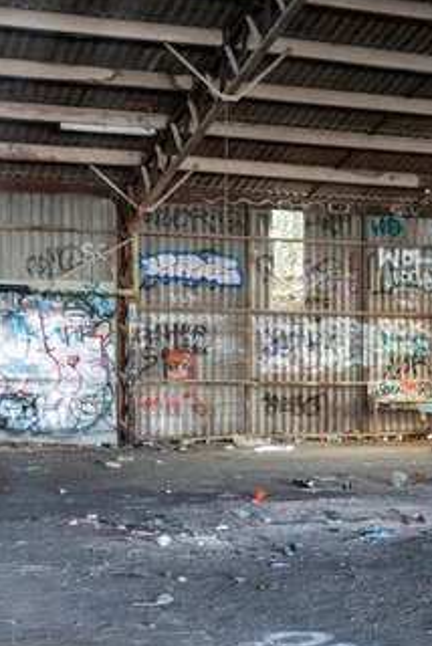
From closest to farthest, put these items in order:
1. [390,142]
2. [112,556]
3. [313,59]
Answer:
[112,556], [313,59], [390,142]

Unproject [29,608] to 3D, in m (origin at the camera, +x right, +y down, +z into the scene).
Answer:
(-1.26, 1.92, 7.26)

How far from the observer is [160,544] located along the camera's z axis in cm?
960

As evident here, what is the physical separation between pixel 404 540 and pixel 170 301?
10.3 metres

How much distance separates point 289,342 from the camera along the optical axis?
2052 centimetres

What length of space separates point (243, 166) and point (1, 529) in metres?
10.2

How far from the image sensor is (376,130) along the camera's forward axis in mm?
18678

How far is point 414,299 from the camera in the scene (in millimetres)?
21535

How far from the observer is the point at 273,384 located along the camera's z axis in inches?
803

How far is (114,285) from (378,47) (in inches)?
259

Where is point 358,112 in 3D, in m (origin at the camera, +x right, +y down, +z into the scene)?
(2.46, -3.64, 18.03)

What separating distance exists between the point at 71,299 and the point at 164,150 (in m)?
3.30

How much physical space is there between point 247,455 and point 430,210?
7023mm

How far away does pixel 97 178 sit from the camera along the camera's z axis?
1905 cm

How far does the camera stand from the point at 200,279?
19949mm

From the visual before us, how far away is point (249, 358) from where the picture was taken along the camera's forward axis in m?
20.2

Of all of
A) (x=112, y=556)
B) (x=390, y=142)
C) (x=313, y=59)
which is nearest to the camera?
(x=112, y=556)

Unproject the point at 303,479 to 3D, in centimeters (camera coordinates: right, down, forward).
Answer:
(117, 207, 1436)

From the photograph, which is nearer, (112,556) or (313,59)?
(112,556)

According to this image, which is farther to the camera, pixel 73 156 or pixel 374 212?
pixel 374 212

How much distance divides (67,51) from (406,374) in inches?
395

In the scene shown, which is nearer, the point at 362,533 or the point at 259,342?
the point at 362,533

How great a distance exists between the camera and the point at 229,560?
8.97 metres
